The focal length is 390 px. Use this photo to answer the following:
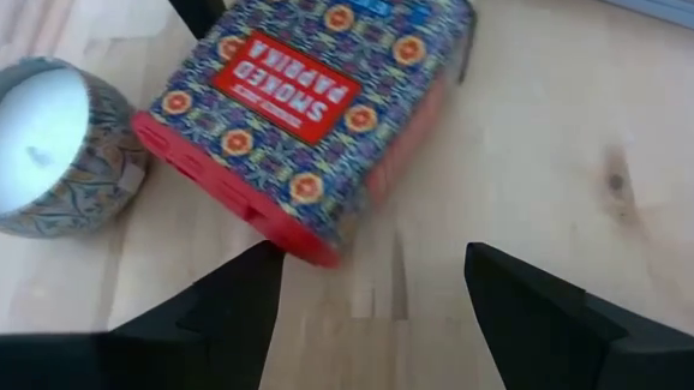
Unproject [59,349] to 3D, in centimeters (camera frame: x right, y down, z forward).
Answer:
(-2.6, 1.4, 3.4)

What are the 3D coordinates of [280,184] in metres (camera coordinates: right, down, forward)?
(-0.016, -0.003, 0.093)

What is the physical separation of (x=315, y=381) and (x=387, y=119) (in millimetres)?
85

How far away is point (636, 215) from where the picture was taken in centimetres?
12.3

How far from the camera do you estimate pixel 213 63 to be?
106 mm

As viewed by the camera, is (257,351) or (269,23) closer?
(257,351)

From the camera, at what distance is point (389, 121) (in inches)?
3.87

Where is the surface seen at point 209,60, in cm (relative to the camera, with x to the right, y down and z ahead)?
(-3.8, -3.7, 10.6)

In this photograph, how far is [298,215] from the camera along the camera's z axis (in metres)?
0.092

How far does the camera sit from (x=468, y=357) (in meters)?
0.119

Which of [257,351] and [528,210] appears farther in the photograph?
[528,210]

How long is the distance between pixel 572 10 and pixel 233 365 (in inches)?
6.54

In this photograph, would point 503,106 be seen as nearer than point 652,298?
No

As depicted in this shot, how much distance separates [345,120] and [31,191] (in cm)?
10.8

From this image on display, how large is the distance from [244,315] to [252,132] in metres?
0.045

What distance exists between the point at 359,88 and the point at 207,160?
0.140 feet

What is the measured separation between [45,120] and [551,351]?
0.545ft

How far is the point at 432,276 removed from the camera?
0.127 m

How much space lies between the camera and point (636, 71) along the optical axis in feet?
0.448

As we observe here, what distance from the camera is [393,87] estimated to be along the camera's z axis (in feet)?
0.327

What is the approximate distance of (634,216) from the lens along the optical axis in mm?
123

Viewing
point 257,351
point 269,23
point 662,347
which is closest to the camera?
point 662,347

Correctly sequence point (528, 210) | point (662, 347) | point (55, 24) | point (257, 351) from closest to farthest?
point (662, 347), point (257, 351), point (528, 210), point (55, 24)
